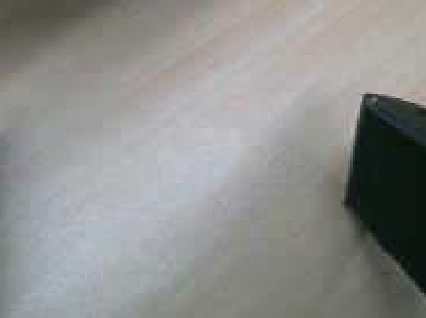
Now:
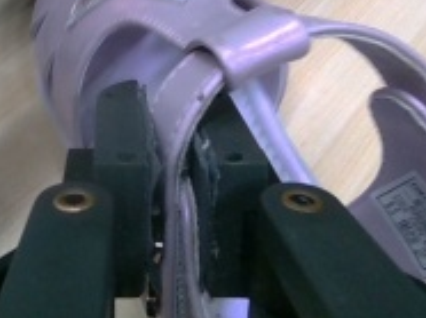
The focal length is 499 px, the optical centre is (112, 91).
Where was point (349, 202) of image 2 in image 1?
out of view
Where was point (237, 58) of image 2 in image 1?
out of view
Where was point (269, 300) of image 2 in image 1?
on the gripper
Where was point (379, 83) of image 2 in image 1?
out of view
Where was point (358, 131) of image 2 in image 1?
out of view
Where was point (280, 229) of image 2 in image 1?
on the gripper
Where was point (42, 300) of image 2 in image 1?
on the gripper
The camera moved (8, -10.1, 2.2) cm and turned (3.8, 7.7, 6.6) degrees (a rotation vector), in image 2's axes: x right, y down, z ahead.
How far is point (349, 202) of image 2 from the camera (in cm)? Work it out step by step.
In image 1: out of view, so can't triangulate
Estimated depth ≈ 15.0 cm
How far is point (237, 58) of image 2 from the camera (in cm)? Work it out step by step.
In image 1: out of view, so can't triangulate
Estimated depth ≈ 8.6 cm
